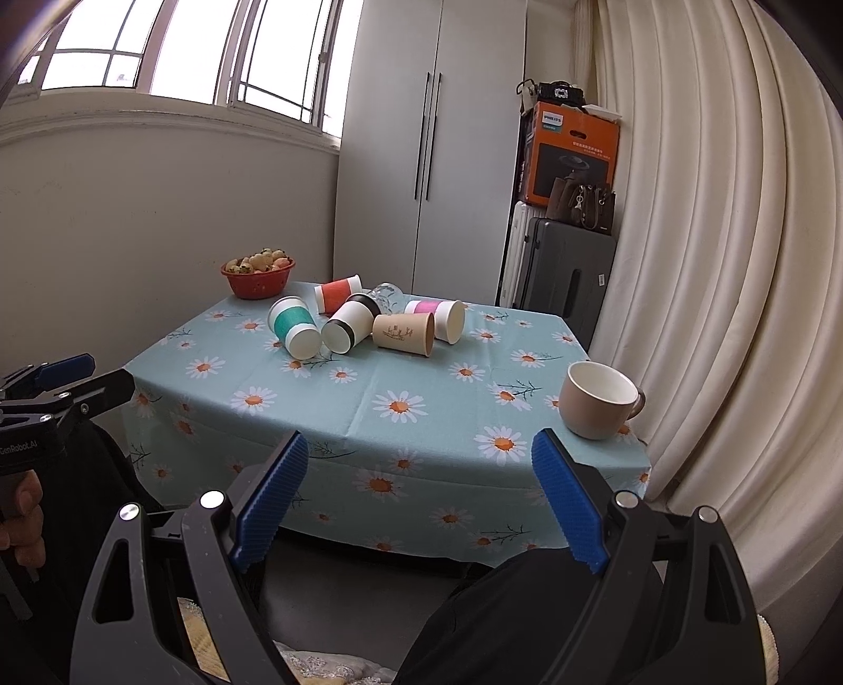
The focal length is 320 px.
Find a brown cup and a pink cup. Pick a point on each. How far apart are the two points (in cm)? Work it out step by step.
Brown cup: pixel (396, 331), depth ≈ 49.2 cm
Pink cup: pixel (449, 315), depth ≈ 53.0 cm
Difference across the image ≈ 8.9 cm
Depth difference = 53.0 − 49.2 = 3.8 cm
Distance = √(difference across the image² + depth difference²) = √(8.9² + 3.8²) = 9.7 cm
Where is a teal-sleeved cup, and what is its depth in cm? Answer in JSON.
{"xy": [291, 320], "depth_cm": 45.8}
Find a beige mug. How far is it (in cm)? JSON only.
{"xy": [598, 398], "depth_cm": 31.6}
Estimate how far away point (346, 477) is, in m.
0.359
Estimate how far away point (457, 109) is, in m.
1.418
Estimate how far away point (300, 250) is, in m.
1.533
